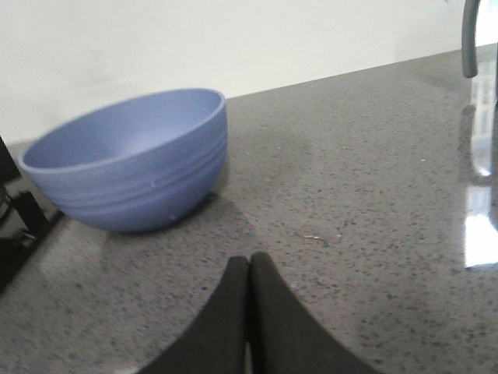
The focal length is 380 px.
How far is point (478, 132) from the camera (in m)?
0.308
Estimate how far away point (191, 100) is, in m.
0.340
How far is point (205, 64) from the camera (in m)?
0.543
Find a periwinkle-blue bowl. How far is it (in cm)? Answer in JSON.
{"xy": [134, 164], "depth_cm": 21.9}
